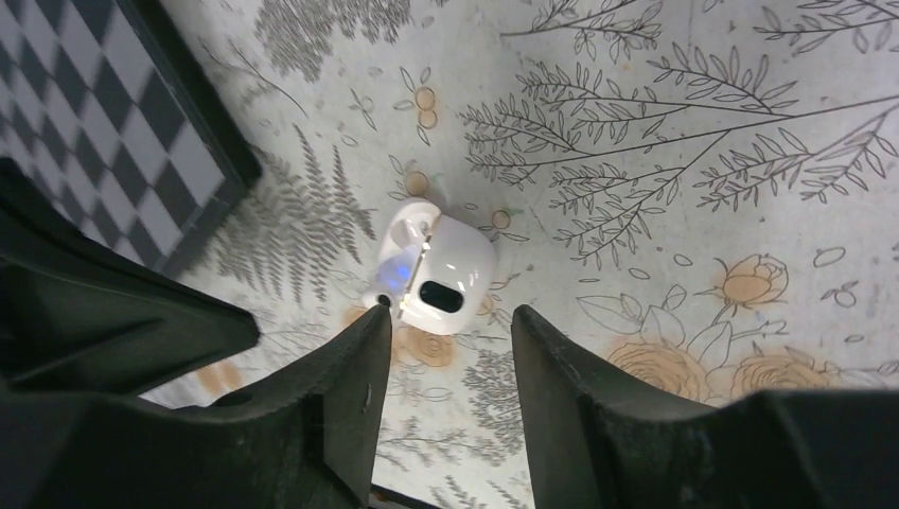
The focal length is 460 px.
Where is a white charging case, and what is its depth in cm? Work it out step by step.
Location: (438, 255)
Edge pixels: (381, 248), (487, 291)
Apparent span = √((487 - 381)² + (291 - 248)²) = 114 px
Real span ≈ 5.1 cm
Distance = focal length × real span / apparent span = 460 × 5.1 / 114 = 20.6 cm
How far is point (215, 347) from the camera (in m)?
0.182
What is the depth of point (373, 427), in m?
0.119
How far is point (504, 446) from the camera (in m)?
0.232
